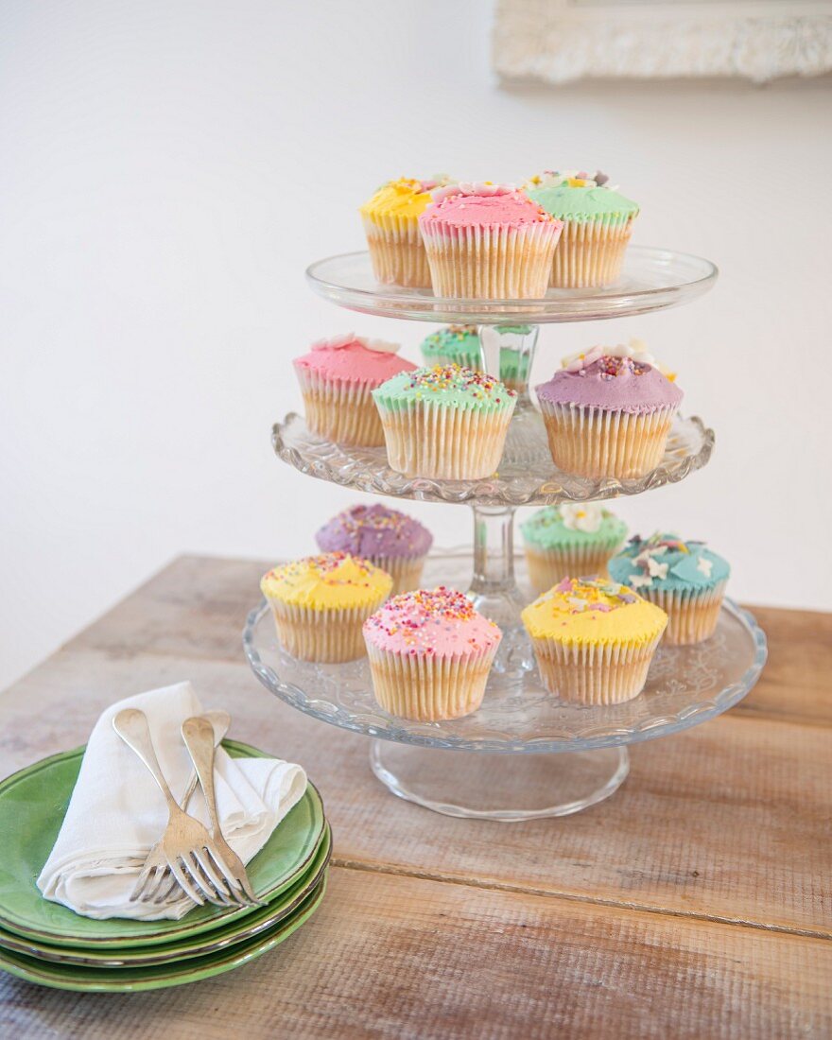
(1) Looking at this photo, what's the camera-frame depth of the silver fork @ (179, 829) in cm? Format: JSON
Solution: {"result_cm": 91}
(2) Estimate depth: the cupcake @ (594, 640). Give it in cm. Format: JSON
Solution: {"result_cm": 103}
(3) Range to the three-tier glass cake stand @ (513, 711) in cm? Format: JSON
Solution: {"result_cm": 105}
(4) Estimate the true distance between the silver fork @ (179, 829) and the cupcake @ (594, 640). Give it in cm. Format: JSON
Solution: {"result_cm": 27}
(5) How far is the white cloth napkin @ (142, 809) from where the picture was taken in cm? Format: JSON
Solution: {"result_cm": 94}
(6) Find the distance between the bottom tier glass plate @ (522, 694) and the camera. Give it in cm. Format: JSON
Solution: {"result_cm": 108}
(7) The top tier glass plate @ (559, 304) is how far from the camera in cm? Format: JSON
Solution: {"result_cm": 97}
